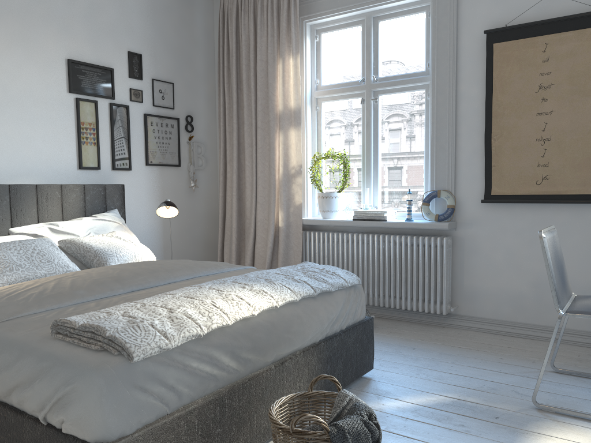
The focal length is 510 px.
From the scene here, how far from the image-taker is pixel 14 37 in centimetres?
326

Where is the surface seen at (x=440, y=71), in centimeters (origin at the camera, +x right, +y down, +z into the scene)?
(101, -112, 358)

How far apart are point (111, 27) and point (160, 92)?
608 mm

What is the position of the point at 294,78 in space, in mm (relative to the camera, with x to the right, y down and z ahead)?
(-7, -1190, 3999)

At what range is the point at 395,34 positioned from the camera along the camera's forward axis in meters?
3.89

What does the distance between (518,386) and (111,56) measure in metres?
3.50

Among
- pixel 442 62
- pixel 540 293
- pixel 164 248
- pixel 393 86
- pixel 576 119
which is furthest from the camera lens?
pixel 164 248

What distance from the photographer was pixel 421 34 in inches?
149

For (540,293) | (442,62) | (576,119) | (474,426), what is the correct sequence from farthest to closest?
(442,62)
(540,293)
(576,119)
(474,426)

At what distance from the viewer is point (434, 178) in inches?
144

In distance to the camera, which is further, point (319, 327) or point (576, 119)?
point (576, 119)

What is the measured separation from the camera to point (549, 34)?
3153 millimetres

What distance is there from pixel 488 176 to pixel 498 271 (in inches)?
25.4

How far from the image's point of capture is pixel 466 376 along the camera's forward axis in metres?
2.70

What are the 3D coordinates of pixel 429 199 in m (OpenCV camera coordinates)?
(0.95, -0.22, 3.62)

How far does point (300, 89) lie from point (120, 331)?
3.14m

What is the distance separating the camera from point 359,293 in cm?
260

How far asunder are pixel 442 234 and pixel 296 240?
3.80ft

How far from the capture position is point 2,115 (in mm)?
3216

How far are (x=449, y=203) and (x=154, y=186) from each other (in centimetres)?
234

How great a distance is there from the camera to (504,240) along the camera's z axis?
11.3 ft

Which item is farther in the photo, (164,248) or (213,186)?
(213,186)

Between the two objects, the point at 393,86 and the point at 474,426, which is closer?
the point at 474,426
